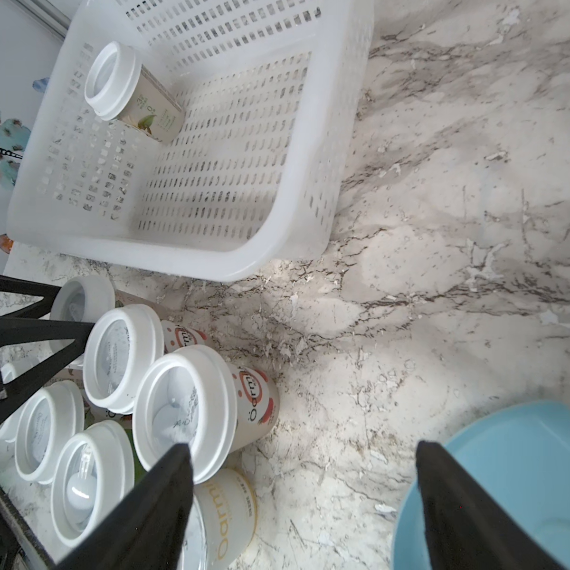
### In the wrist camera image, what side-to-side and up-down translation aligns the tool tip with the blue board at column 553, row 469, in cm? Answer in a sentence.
Centering the claw on the blue board at column 553, row 469 means moving it 11.9 centimetres to the right and 5.2 centimetres down.

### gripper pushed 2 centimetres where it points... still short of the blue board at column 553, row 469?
yes

